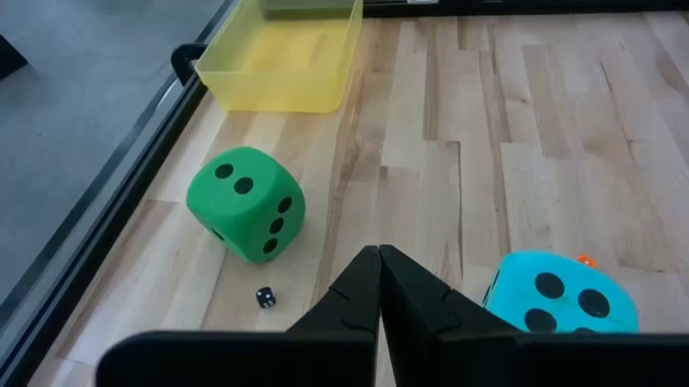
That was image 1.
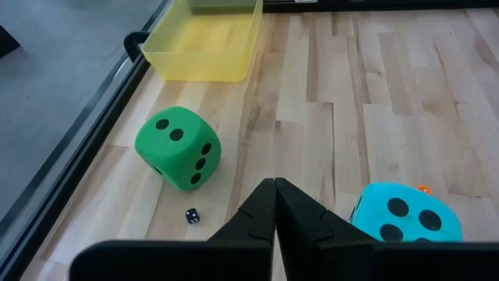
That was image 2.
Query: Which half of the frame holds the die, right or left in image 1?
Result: Right.
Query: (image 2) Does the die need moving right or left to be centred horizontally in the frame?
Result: Left.
